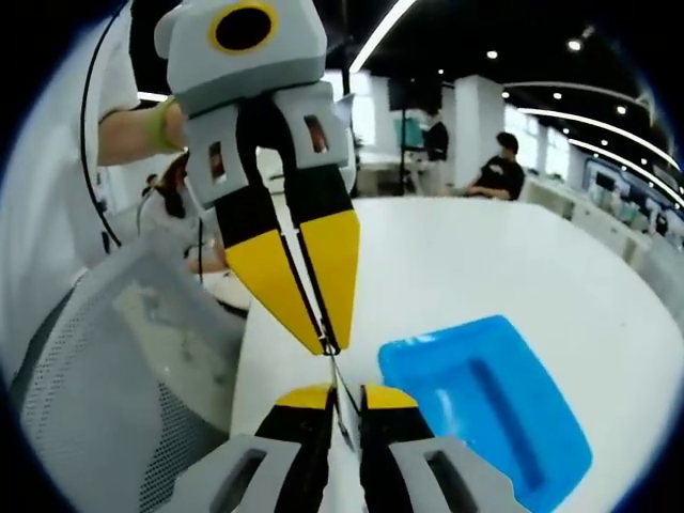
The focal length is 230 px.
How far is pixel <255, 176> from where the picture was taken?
~0.085 m
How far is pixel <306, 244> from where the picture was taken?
~0.080 m
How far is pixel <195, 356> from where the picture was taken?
~0.179 m
